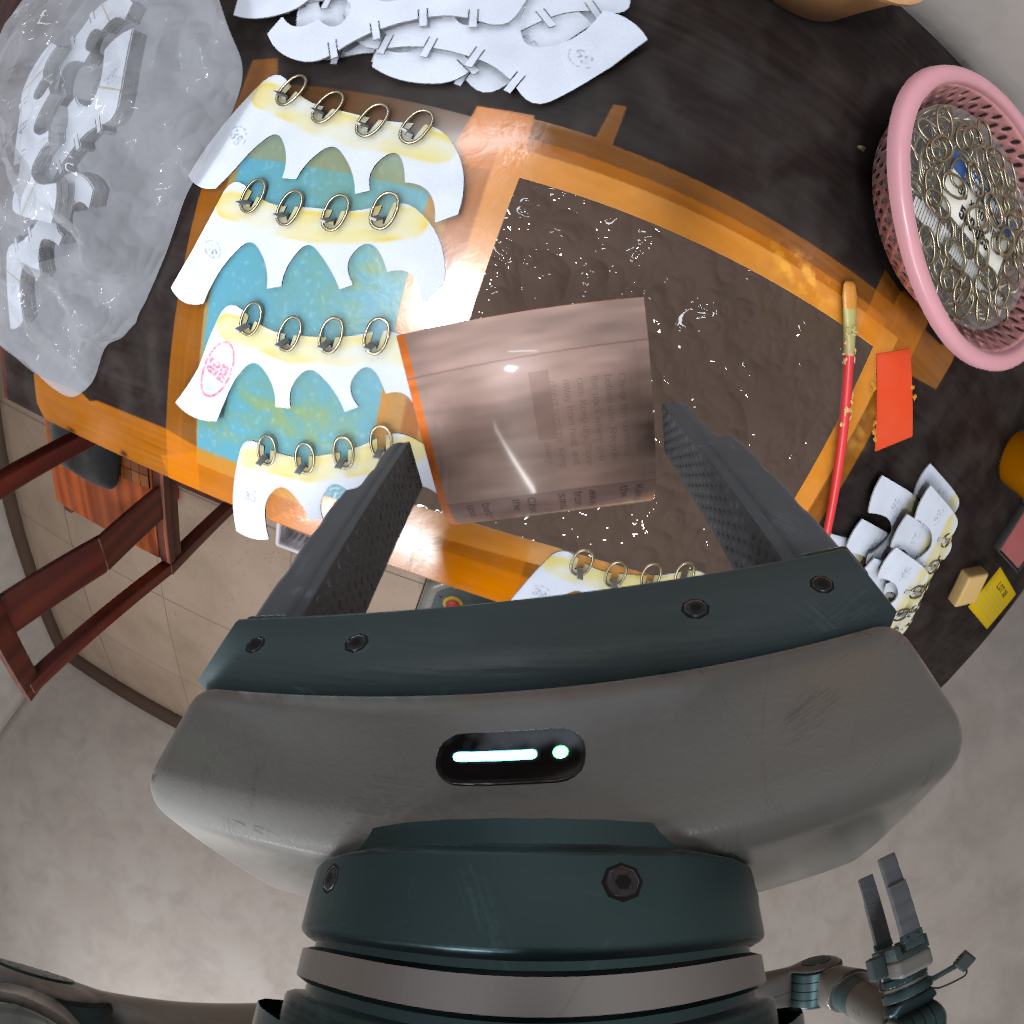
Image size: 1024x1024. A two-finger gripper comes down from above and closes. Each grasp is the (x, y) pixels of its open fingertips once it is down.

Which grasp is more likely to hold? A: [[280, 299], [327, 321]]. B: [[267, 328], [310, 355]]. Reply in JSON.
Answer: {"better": "B", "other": "misses"}

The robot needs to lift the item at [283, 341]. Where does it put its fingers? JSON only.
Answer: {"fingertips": [[268, 334], [309, 349]]}

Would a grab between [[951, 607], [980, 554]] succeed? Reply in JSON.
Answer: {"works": true}

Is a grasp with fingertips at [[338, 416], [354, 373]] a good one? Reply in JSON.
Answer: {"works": false, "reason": "misses"}

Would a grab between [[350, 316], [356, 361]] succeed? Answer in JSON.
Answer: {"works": false, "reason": "misses"}

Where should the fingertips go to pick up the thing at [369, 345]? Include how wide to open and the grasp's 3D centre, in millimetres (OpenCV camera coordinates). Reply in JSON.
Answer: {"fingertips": [[348, 322], [402, 359]], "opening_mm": 50, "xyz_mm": [-99, -124, 311]}

